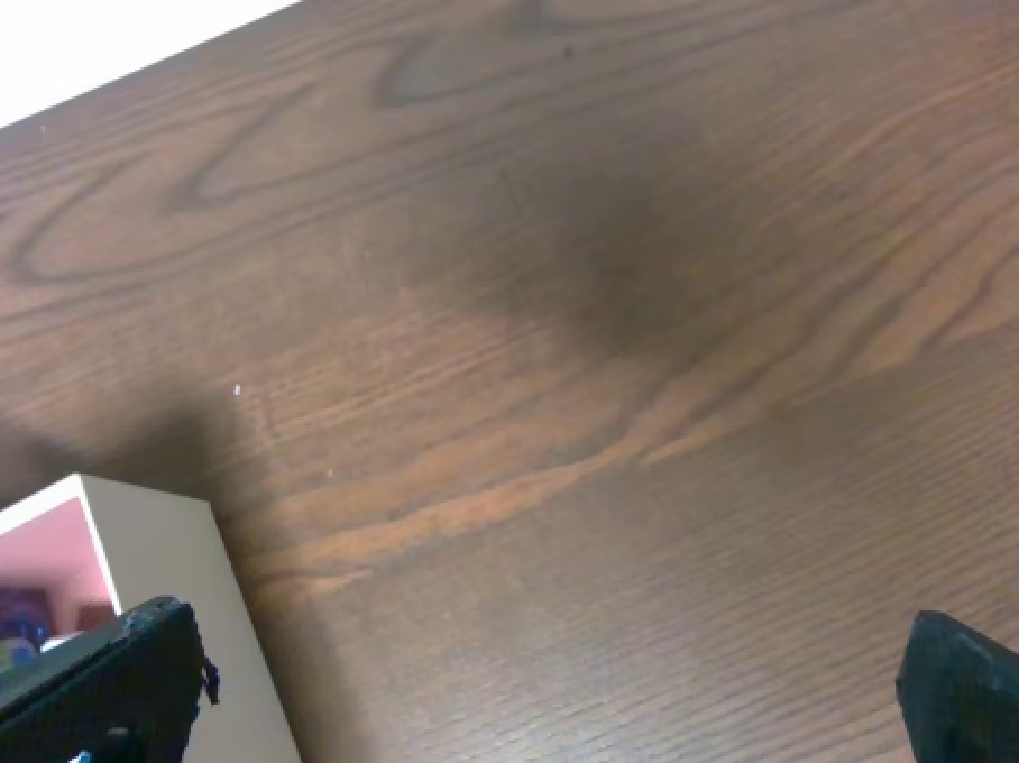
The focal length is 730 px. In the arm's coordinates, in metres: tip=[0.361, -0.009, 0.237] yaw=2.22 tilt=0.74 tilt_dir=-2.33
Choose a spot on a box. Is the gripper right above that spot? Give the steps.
Box: pixel (106, 541)
Spot straight below the gripper: (624, 638)
Gap right in the image ≈ -0.193 m
Gap up in the image ≈ 0.035 m
Image right, in the arm's axes = (cos(yaw), sin(yaw)) = (cos(2.22), sin(2.22)) = (-0.605, 0.797)
Image up, in the arm's axes = (-sin(yaw), cos(yaw)) = (-0.797, -0.605)
Move = gap right * image right + gap up * image up = -0.193 * (-0.605, 0.797) + 0.035 * (-0.797, -0.605) = (0.089, -0.175) m
Target = tip + move = (0.361, -0.009) + (0.089, -0.175) = (0.450, -0.184) m
Length of the move = sqrt(0.089^2 + (-0.175)^2) = 0.196 m
Lined up (within 0.02 m)? 0.196 >= 0.02, so no
